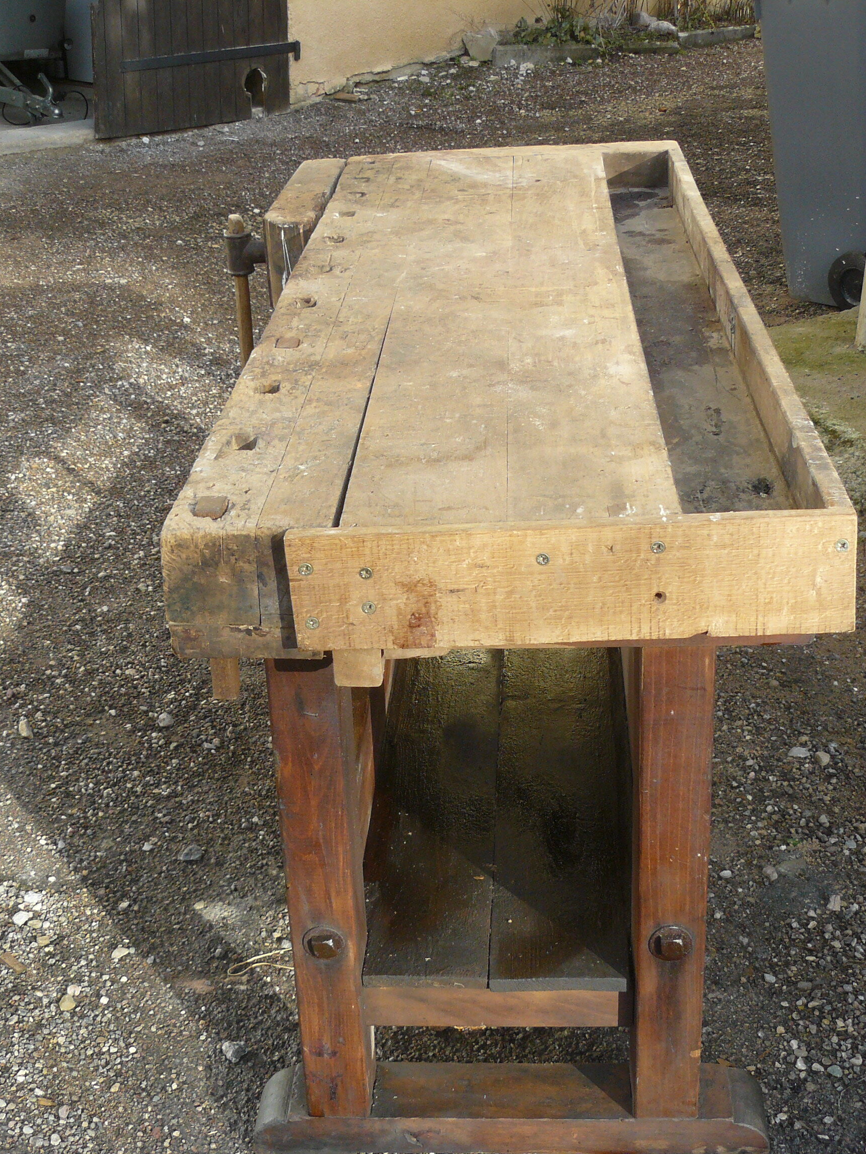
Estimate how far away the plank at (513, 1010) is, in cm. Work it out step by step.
Endpoints: (363, 1005), (629, 1011)
Real span ≈ 31.4 cm
Apparent span = √((629 − 363)² + (1011 − 1005)²) = 266 px
Focal length ≈ 1600 px
Depth = focal length × real span ÷ apparent span = 1600 × 31.4 ÷ 266 = 188.9 cm
